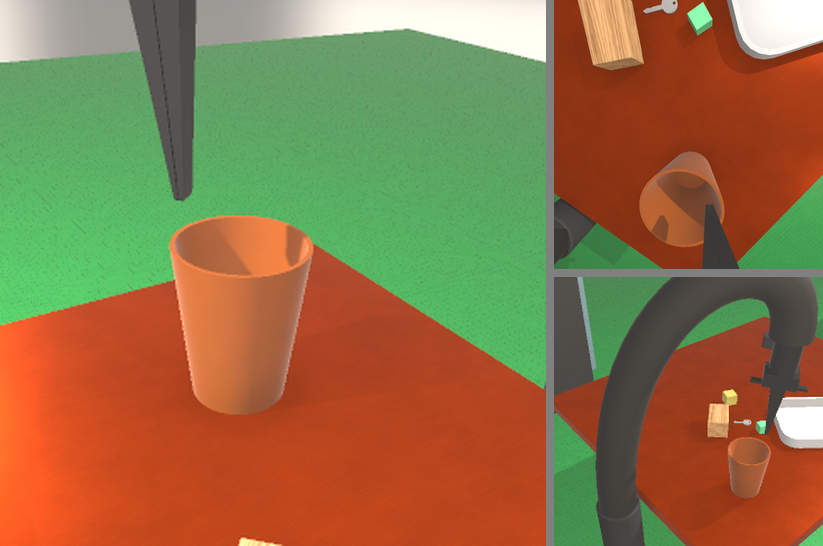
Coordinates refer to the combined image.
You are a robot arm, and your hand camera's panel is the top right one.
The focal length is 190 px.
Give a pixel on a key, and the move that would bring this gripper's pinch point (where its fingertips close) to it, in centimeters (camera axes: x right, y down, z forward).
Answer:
[664,6], offset (-4.9, -23.6, 10.2)

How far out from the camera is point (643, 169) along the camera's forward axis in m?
0.312

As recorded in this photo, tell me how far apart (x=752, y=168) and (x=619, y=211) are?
0.766ft

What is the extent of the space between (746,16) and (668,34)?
4.21 inches

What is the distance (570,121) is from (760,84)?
0.971 ft

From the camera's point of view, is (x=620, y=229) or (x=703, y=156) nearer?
(x=703, y=156)

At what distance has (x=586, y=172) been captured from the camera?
1.062 ft

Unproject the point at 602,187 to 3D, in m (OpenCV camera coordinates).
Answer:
(-0.145, 0.089, 0.326)

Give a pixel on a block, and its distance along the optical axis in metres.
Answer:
(700,18), 0.240 metres

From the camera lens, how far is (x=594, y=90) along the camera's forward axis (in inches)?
11.64

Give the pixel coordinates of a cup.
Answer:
(680, 201)

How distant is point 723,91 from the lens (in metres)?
0.275

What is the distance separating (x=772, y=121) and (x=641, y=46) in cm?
21.7

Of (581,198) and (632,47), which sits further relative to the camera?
(581,198)

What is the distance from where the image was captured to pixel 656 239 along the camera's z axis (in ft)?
1.096

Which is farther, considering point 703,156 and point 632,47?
point 703,156

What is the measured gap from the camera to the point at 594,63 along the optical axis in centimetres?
24.1

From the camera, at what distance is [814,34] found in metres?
0.247

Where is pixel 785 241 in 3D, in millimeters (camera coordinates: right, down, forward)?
(569, 628, 1127)

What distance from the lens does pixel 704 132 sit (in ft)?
0.950
